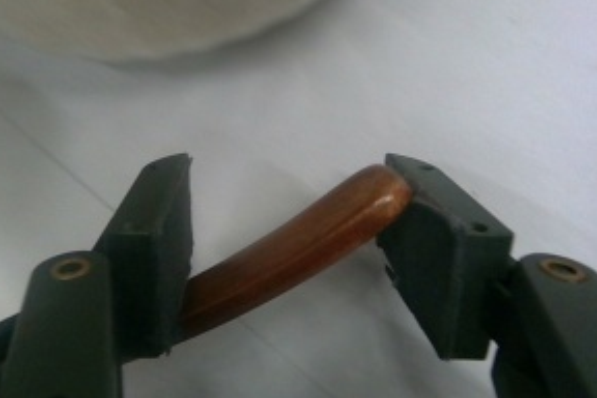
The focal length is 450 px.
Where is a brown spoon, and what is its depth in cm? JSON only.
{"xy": [295, 247], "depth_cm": 8.1}
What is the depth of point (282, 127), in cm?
12.7
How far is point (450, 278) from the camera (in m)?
0.070
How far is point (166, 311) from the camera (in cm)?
7.5
